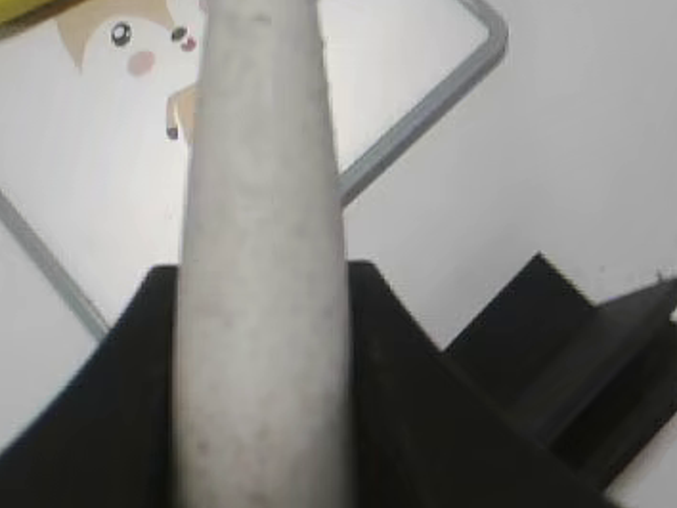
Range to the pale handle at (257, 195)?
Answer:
0.105m
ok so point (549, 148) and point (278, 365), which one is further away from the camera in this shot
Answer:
Point (549, 148)
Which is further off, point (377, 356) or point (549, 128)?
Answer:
Point (549, 128)
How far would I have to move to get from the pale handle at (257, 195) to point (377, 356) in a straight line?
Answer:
0.022m
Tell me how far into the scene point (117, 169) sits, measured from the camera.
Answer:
0.415m
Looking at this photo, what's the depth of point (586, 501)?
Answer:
0.075m
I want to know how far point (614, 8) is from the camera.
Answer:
0.419m
